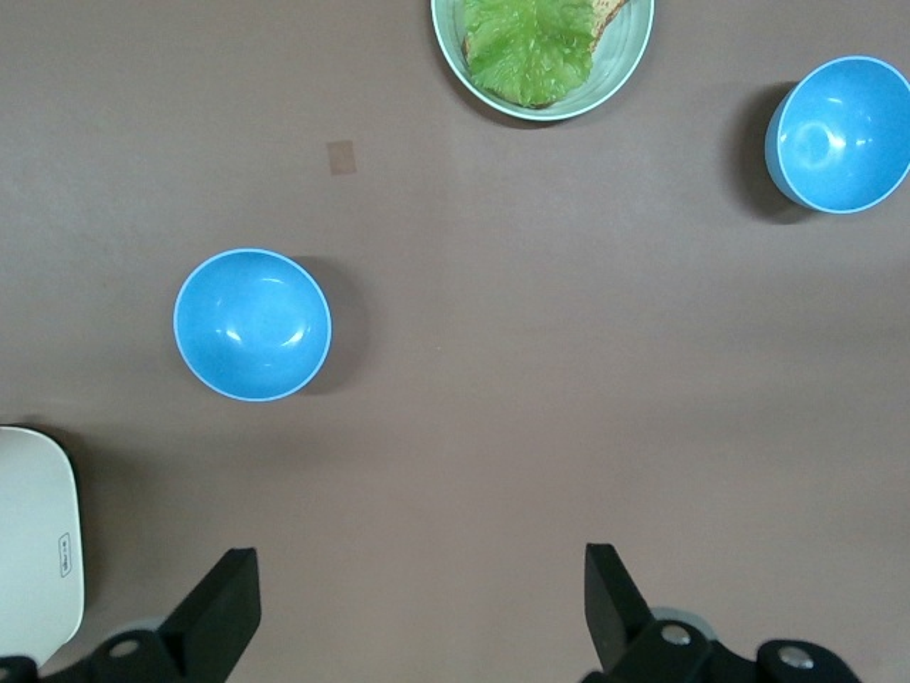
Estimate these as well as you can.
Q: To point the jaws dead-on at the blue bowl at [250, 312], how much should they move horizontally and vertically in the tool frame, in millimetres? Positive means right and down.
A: [-188, -64]
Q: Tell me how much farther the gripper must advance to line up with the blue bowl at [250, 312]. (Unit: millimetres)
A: 363
